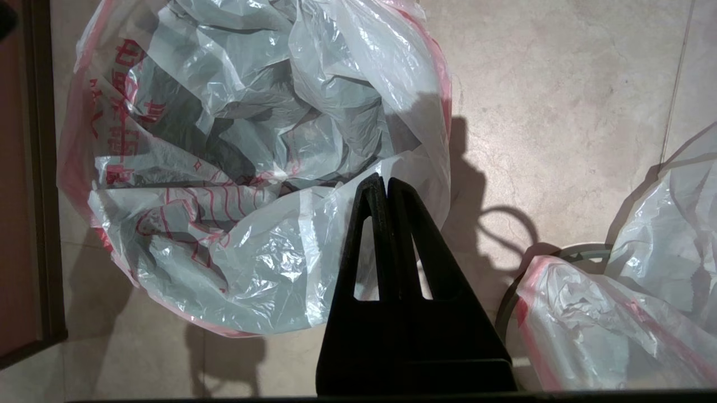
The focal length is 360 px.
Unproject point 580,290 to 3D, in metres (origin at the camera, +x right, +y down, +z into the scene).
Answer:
(0.241, 0.096, 0.394)

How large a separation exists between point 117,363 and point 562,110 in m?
0.840

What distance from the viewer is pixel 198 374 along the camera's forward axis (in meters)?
0.619

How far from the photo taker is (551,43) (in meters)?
0.427

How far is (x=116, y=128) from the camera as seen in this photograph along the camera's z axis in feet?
0.803

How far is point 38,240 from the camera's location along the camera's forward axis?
62.2 cm

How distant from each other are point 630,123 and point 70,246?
0.898 metres

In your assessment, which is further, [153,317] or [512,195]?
[153,317]

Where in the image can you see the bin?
(162,126)

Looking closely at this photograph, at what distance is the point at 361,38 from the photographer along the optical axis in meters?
0.183

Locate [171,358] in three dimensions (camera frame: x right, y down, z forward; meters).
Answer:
(-0.335, 0.274, 0.629)

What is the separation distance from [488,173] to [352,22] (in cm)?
33.6

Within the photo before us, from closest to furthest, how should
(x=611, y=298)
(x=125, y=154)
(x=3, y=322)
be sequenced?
1. (x=125, y=154)
2. (x=611, y=298)
3. (x=3, y=322)

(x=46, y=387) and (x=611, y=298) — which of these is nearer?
(x=611, y=298)

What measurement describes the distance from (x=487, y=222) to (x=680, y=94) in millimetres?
256

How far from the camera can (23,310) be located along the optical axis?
1.999 ft

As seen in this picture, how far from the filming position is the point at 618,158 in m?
0.429

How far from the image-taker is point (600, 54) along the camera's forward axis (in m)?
0.417
